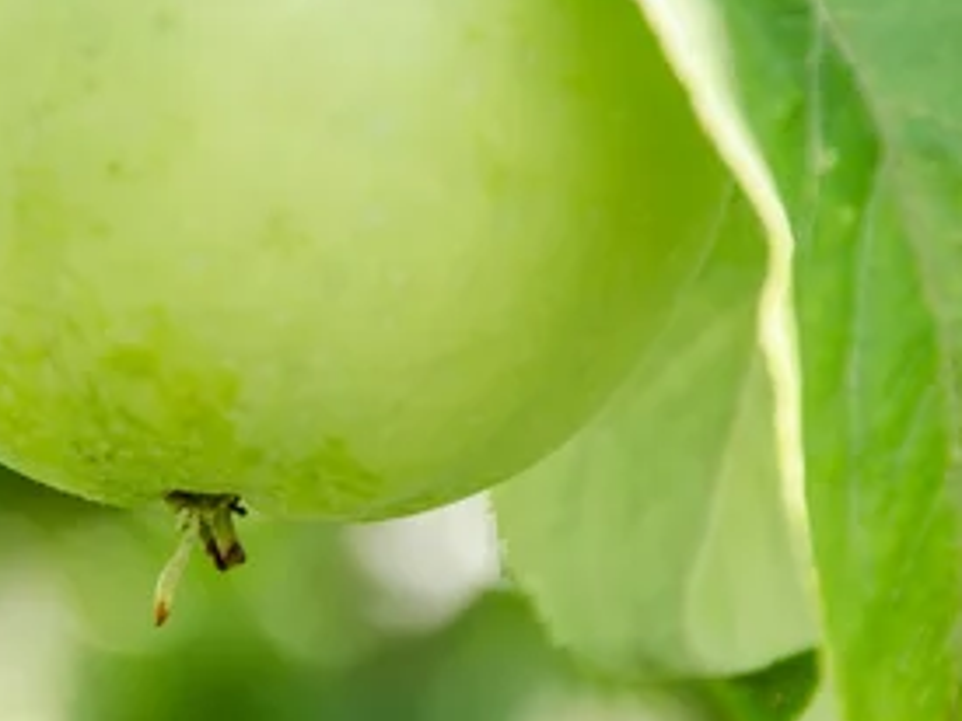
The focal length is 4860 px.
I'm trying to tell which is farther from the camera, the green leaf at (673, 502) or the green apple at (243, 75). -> The green leaf is the farther one.
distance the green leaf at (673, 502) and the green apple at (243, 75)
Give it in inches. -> About 4.3 in.
